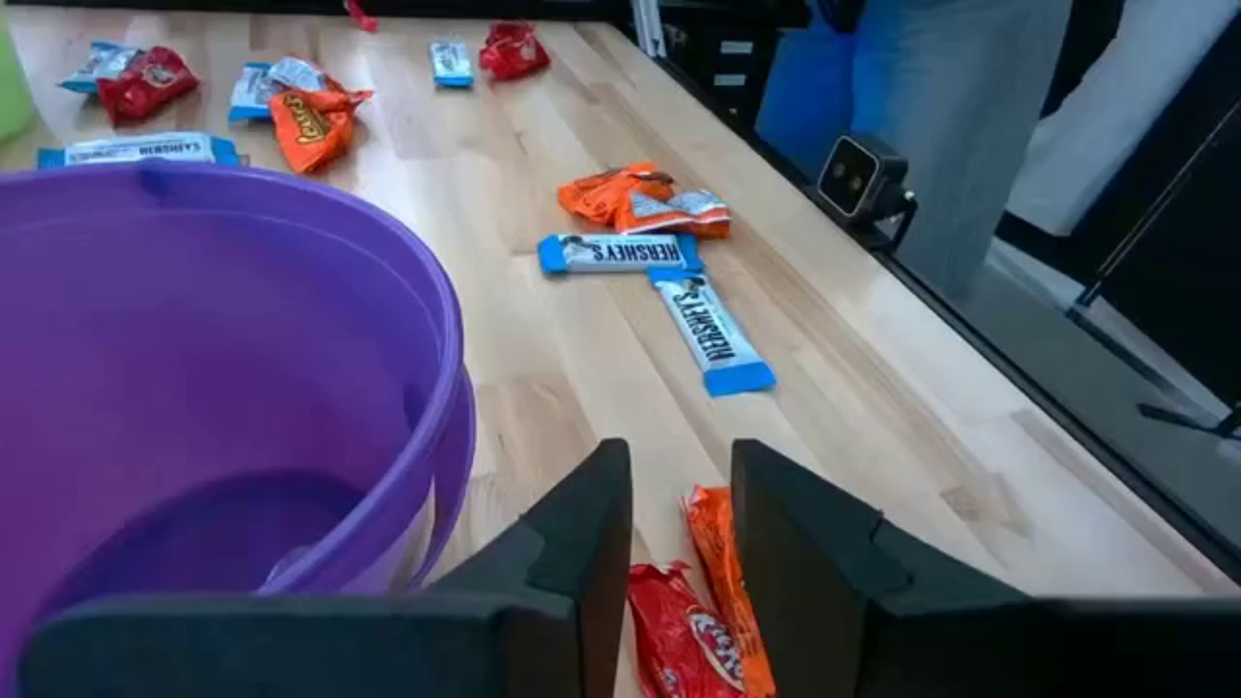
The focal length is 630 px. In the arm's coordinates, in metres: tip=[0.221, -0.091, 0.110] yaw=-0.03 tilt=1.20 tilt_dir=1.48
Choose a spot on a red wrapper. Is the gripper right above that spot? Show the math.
Red wrapper: pixel (687, 648)
Spot straight below the gripper: below the picture
Gap right in the picture ≈ 0.025 m
Gap up in the picture ≈ 0.016 m
Picture right, in the arm's axes = (cos(yaw), sin(yaw)) = (cos(-0.03), sin(-0.03)) = (1.000, -0.030)
Picture up, in the arm's axes = (-sin(yaw), cos(yaw)) = (0.030, 1.000)
Move = gap right * picture right + gap up * picture up = 0.025 * (1.000, -0.030) + 0.016 * (0.030, 1.000) = (0.025, 0.015) m
New position = tip + move = (0.221, -0.091) + (0.025, 0.015) = (0.246, -0.076) m
Length of the move = sqrt(0.025^2 + 0.015^2) = 0.029 m
Lined up (within 0.02 m)? 0.029 >= 0.02, so no
